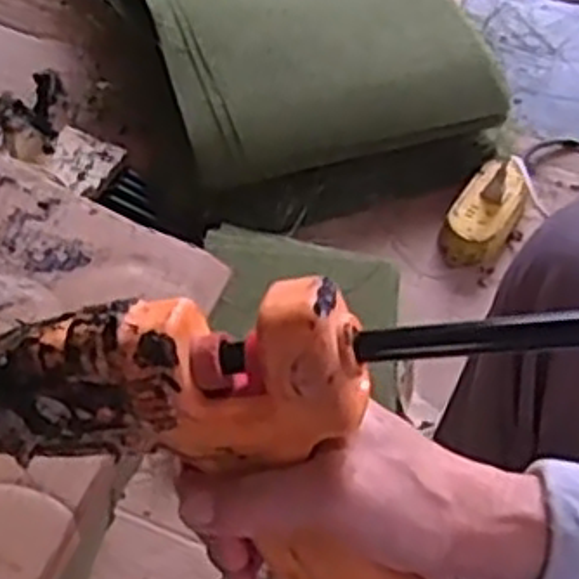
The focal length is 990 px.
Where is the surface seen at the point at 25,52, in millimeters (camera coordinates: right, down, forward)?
(-305, -273, 1108)

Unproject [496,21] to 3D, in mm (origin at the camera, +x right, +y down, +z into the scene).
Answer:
(244, -318, 1189)

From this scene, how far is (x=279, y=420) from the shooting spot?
339 mm

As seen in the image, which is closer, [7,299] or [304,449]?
[304,449]

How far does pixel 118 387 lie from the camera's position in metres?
0.344

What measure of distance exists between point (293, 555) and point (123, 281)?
0.753ft

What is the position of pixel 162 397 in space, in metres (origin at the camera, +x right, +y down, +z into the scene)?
(-0.043, 0.036, 0.338)

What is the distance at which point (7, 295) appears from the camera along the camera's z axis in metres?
0.548

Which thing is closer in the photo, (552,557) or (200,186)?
(552,557)

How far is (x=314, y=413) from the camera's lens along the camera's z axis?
0.333 meters

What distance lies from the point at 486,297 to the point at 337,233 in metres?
0.155

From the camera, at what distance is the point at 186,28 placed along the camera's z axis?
0.996 meters

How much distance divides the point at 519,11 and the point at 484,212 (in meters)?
0.344

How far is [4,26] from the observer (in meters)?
1.125

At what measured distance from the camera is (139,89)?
1.024 metres

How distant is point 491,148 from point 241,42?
11.13 inches

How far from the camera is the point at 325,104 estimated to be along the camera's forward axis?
1.011 meters

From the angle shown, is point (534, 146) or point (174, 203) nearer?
point (174, 203)

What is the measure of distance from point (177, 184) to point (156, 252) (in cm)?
40.2

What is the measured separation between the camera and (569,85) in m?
1.142

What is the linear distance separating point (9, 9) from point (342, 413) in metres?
0.948

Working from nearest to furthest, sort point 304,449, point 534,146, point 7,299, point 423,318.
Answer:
1. point 304,449
2. point 7,299
3. point 423,318
4. point 534,146

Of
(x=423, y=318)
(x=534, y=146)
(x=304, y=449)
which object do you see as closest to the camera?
(x=304, y=449)
